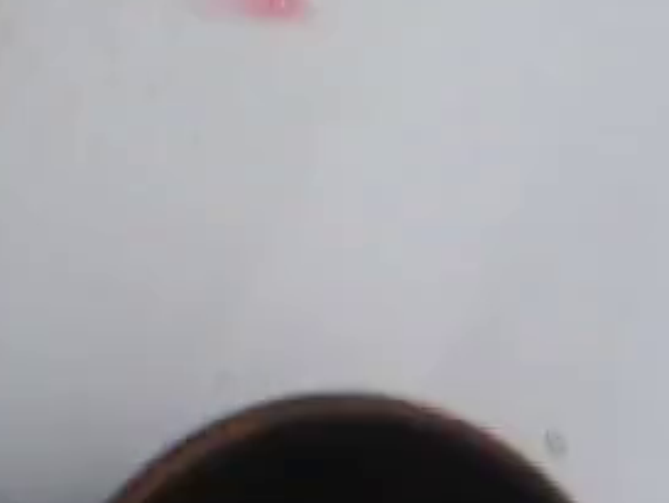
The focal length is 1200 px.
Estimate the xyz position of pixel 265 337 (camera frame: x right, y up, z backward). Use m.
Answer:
(-0.012, -0.015, -0.218)

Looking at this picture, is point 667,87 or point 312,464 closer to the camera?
point 312,464

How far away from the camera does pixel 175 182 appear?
227 millimetres

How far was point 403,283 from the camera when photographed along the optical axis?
22.3 cm

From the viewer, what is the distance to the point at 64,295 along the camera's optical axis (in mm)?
218

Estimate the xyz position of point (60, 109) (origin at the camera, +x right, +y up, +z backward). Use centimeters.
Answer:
(-5.3, 2.7, -23.2)

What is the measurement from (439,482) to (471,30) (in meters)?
0.13

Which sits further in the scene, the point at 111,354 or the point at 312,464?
the point at 111,354

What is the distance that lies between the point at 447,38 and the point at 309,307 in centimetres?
6.4

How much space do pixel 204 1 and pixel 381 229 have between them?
6.1 cm

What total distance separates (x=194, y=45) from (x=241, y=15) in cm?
1.2

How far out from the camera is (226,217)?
22.6 centimetres

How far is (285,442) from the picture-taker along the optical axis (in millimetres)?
131

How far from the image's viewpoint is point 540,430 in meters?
0.21

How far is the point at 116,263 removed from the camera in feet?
0.72

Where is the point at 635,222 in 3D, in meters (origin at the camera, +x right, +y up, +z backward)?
(0.057, 0.006, -0.230)

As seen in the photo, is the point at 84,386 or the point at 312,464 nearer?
the point at 312,464

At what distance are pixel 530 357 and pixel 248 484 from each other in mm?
89

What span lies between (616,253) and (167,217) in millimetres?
84

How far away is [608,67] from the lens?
24.2 centimetres

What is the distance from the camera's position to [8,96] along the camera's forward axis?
0.23 meters
